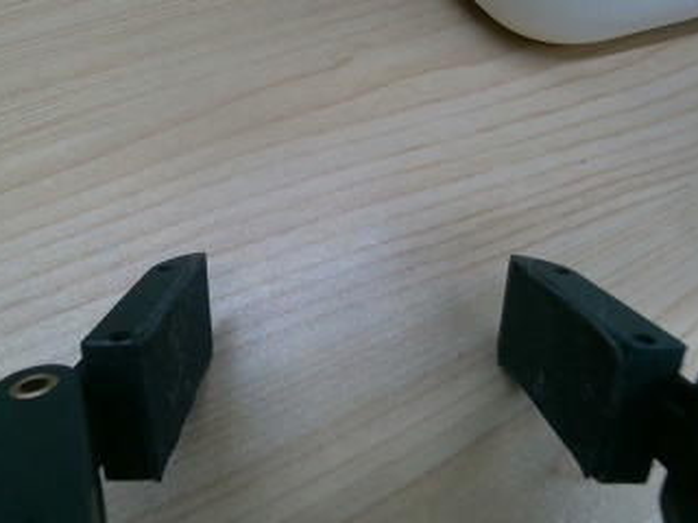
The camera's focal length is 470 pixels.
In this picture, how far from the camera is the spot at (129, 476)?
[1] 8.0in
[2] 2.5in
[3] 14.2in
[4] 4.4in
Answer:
2
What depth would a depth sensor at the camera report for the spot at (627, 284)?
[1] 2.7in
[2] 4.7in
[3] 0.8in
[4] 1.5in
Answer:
2
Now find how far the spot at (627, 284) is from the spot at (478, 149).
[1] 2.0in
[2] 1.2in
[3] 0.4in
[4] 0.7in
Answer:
1
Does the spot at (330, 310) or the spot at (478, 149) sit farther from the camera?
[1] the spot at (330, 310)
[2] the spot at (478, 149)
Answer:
2
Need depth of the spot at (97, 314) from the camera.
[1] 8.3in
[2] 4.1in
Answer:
2
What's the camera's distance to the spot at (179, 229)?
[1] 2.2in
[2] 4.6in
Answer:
2
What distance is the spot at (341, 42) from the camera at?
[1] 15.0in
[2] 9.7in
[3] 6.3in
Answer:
3
